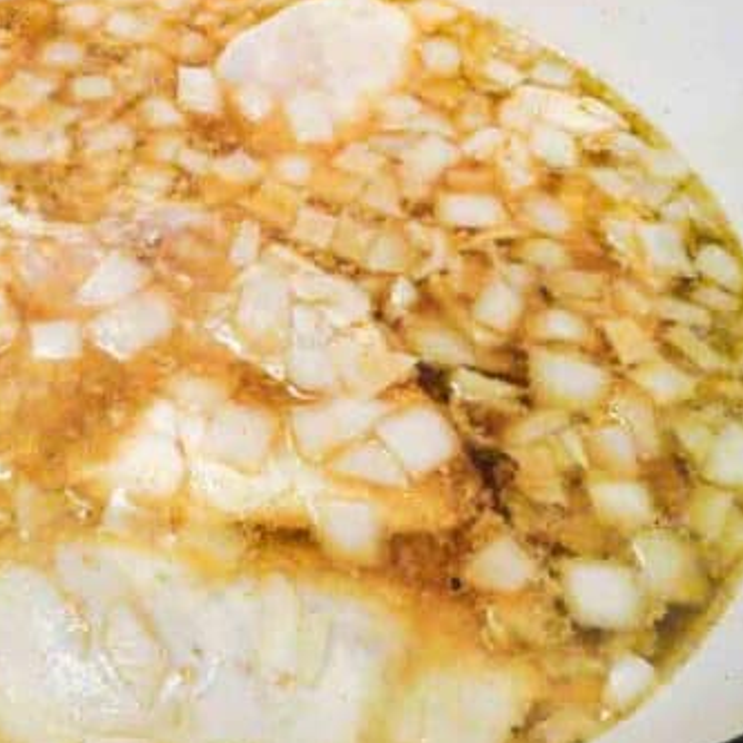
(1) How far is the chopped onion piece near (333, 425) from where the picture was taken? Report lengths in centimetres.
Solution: That's 38.9 centimetres.
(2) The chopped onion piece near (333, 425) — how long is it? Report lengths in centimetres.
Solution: Around 2.1 centimetres long.
